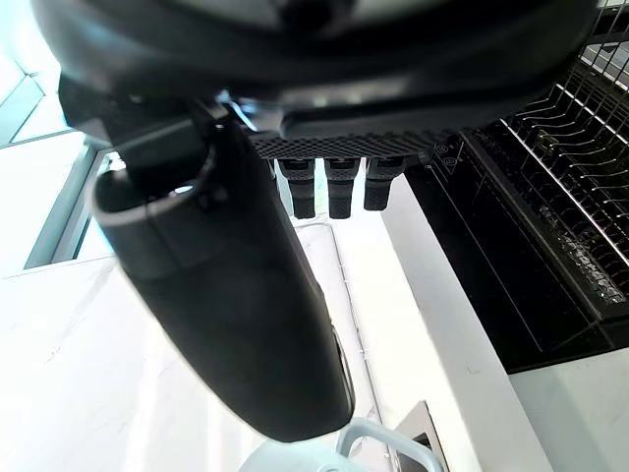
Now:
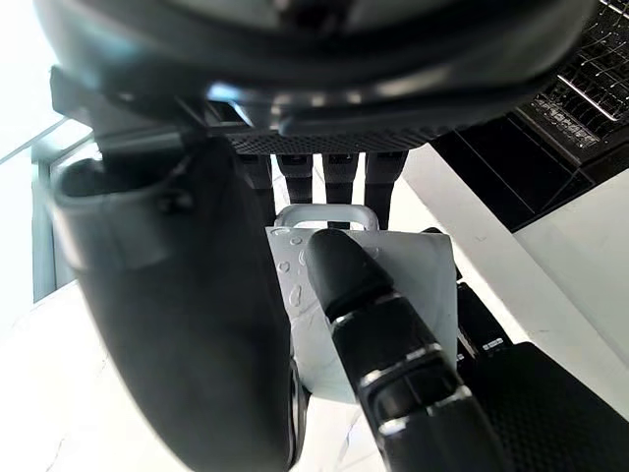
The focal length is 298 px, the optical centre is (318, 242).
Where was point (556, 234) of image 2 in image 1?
[561, 392]
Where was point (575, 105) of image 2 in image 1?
[603, 253]
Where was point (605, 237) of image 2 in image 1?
[616, 414]
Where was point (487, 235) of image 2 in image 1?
[481, 370]
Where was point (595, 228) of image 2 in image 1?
[606, 399]
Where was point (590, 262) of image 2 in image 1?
[593, 439]
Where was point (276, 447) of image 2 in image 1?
on the gripper
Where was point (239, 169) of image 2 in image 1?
on the gripper
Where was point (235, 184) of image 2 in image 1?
on the gripper
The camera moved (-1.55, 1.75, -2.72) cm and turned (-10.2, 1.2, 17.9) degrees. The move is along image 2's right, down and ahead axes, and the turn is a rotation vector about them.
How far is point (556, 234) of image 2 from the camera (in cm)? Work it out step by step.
In image 1: (561, 392)
Lens distortion: small
Without the rotation = (561, 392) rotated by (10.2, -1.2, -17.9) degrees = (564, 256)
Parallax in y = 256 - 234 = 22 px
Pixels from centre = 256 - 242 = 14 px
Depth = (focal length * move down - pixels from centre * move ahead) / parallax = (298 * 1.75 - 14 * (-2.72)) / 22 = (521.5 - (-38.08)) / 22 = 559.58 / 22 = 25.4 cm
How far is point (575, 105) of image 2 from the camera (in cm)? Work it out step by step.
In image 1: (603, 253)
Lens distortion: small
Without the rotation = (603, 253) rotated by (10.2, -1.2, -17.9) degrees = (582, 112)
Parallax in x = 582 - 575 = 7 px, too small to triangulate
Estimated depth ~ 30.8 cm
